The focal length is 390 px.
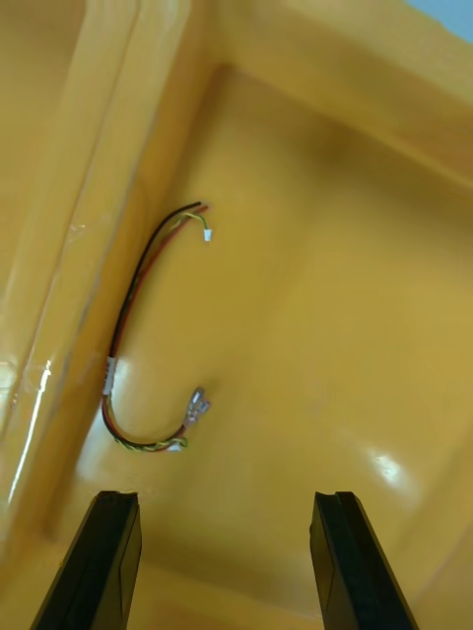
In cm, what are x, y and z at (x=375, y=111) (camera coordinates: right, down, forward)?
(6.7, -9.2, 17.4)

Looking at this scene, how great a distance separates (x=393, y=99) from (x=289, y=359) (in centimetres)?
13.7

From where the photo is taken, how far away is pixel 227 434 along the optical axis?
9.38 inches

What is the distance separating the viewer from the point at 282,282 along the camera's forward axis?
21.3 centimetres

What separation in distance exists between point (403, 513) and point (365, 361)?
11.6 centimetres

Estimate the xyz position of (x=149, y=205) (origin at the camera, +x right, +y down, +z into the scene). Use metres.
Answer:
(-0.039, -0.055, 0.194)

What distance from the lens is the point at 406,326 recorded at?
0.726 feet

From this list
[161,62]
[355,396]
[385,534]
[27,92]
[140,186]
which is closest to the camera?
[161,62]

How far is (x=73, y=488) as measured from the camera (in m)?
0.25

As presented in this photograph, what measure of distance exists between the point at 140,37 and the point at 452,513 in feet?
1.04

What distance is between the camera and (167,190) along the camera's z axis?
0.651 feet

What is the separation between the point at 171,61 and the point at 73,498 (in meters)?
0.25

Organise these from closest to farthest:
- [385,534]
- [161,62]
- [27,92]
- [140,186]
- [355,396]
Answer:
1. [161,62]
2. [140,186]
3. [27,92]
4. [355,396]
5. [385,534]

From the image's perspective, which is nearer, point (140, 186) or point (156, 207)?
point (140, 186)

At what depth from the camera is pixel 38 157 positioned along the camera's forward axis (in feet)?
0.63

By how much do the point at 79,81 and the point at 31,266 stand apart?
0.07 m

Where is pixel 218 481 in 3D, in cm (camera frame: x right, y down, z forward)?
(-0.6, 10.7, 24.8)

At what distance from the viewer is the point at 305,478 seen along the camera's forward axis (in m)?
0.25

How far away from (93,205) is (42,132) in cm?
8.4

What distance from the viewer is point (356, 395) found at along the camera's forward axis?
0.763 ft

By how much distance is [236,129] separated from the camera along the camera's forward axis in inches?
7.54

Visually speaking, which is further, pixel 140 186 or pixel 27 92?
pixel 27 92

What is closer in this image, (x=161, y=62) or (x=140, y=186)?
(x=161, y=62)
